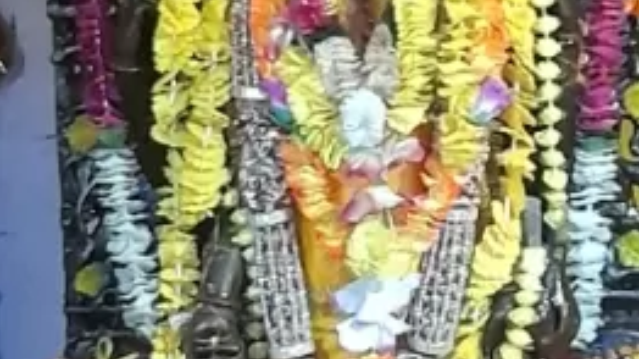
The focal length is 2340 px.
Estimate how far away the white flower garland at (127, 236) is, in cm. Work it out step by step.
Edge pixels: (104, 132), (151, 337)
Physical span ≈ 38.6 cm
Apparent span = sqrt((151 - 104)^2 + (337 - 132)^2) = 210 px
Distance = focal length * physical span / apparent span = 2340 * 38.6 / 210 = 430.1 cm
